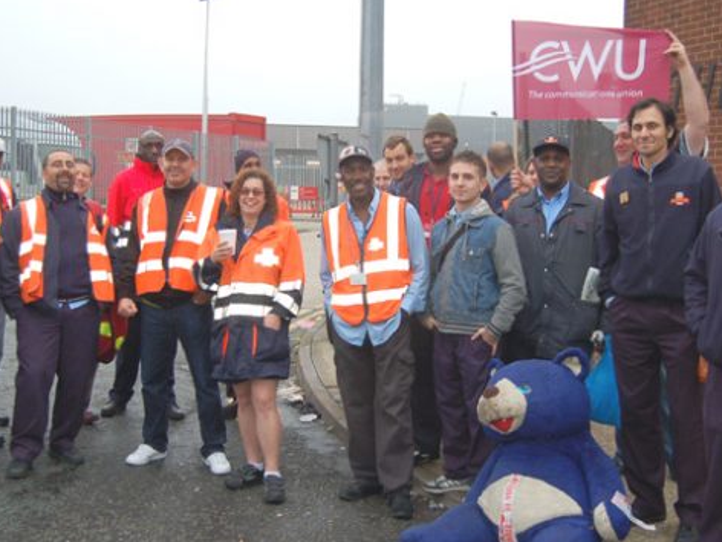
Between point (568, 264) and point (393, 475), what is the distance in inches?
59.4

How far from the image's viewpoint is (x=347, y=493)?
4996 mm

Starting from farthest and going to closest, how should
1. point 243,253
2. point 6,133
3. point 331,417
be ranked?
point 6,133 > point 331,417 > point 243,253

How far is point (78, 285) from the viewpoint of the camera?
213 inches

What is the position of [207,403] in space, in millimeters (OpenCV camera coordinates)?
(-966, 830, 5438)

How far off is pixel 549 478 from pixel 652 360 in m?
0.77

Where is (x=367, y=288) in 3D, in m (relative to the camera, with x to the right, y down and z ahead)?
(0.04, 0.10, 4.82)

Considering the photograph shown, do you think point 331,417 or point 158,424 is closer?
point 158,424

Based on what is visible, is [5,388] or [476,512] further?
[5,388]

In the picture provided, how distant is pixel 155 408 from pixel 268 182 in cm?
165

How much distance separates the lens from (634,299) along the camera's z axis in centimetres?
418

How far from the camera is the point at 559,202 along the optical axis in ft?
15.9

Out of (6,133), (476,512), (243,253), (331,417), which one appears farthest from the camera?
(6,133)

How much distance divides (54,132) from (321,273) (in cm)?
1524

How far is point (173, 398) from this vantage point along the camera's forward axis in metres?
6.81

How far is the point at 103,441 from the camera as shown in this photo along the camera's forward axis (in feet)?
19.9

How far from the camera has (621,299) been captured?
4257 millimetres

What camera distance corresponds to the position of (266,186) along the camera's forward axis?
511 centimetres

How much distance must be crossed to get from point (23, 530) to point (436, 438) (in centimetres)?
248

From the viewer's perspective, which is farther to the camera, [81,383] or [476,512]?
[81,383]

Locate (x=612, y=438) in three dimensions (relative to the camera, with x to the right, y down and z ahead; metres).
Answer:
(1.72, 1.14, 5.95)

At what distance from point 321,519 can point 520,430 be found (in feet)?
4.19

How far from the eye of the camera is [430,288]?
5.02m
